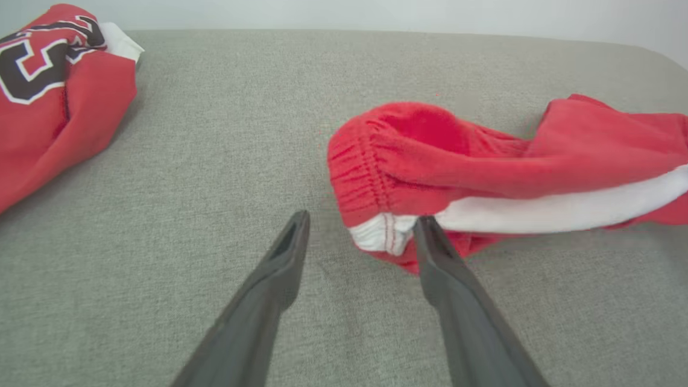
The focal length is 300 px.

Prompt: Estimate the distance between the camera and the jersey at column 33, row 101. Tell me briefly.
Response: About 17.9cm.

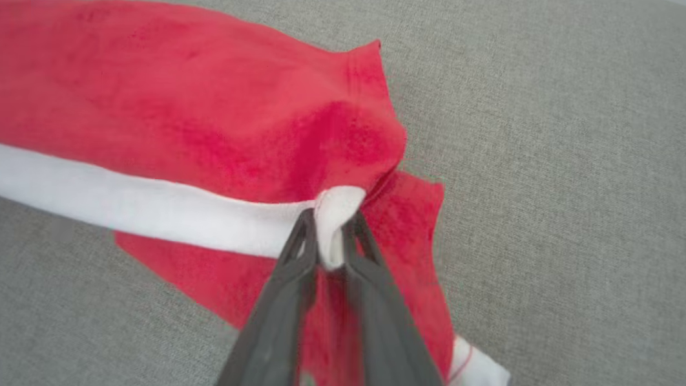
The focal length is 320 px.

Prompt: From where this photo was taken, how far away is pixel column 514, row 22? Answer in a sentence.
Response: The depth is 20.1cm.

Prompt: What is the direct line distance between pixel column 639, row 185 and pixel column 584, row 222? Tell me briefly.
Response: About 4.2cm apart.

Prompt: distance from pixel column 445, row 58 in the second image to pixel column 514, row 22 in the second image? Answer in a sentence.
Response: The distance is about 6.3cm.

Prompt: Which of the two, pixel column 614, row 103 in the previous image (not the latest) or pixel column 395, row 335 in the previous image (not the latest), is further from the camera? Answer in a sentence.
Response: The more distant is pixel column 614, row 103 in the previous image (not the latest).

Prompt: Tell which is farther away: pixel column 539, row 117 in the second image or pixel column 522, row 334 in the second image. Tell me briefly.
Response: Probably pixel column 539, row 117 in the second image.

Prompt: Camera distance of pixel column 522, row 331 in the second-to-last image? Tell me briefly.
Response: Depth: 16.5cm.

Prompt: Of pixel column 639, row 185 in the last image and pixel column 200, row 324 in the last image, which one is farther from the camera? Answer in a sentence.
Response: Pixel column 639, row 185 in the last image is further.

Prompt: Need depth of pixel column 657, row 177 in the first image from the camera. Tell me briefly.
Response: Approximately 16.4cm.

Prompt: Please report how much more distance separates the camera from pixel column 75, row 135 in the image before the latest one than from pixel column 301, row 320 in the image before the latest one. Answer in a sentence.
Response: Pixel column 75, row 135 in the image before the latest one is farther by 2.3cm.

